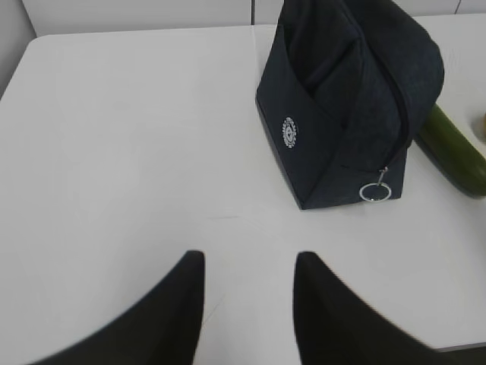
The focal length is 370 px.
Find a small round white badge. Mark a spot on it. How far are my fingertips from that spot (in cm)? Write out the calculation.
Where the fingertips would meet: at (251, 280), depth: about 12.0 cm
Small round white badge: at (290, 131), depth: about 37.8 cm
Forward = object depth - fingertip depth = 37.8 - 12.0 = 25.8 cm
Right of the fingertips: about 4.6 cm
Down from the fingertips: about -7.4 cm
Distance = sqrt(forward^2 + right^2 + down^2) = sqrt(25.8^2 + 4.6^2 + (-7.4)^2) = 27.2 cm
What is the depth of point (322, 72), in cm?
32.9
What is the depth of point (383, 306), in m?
0.318
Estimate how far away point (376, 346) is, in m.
0.068
